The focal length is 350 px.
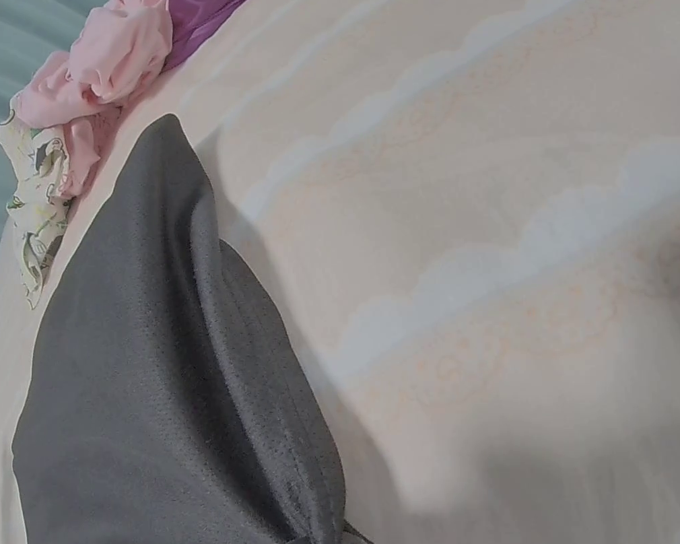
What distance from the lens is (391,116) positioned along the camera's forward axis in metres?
0.12

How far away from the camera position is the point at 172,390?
3.83 inches

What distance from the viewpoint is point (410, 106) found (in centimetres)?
11.9

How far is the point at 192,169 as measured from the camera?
6.18 inches

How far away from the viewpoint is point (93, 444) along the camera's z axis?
0.12 meters

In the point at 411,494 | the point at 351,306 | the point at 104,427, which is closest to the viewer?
the point at 411,494

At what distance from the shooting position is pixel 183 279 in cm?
12.2

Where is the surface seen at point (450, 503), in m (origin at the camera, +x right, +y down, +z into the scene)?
(0.027, 0.051, 0.067)

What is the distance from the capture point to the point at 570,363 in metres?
0.07

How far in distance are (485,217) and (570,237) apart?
0.02m

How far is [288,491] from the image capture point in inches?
3.05

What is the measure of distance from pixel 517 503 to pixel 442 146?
0.320 feet

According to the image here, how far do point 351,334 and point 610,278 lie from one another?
6.7cm

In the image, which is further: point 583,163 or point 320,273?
point 320,273

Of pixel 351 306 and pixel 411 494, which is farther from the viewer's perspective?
pixel 351 306

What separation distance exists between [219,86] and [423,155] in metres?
0.17

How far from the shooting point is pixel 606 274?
0.07 meters

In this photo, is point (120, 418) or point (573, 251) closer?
point (573, 251)

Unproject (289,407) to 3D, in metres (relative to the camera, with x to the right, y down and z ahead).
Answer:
(-0.014, 0.036, 0.089)

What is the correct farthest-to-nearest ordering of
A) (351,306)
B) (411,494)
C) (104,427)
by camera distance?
(104,427) > (351,306) > (411,494)

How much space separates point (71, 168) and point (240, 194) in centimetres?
27.6

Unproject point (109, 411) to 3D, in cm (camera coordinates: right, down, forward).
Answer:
(-9.9, 5.5, 12.2)

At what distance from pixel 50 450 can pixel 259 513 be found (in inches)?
6.86
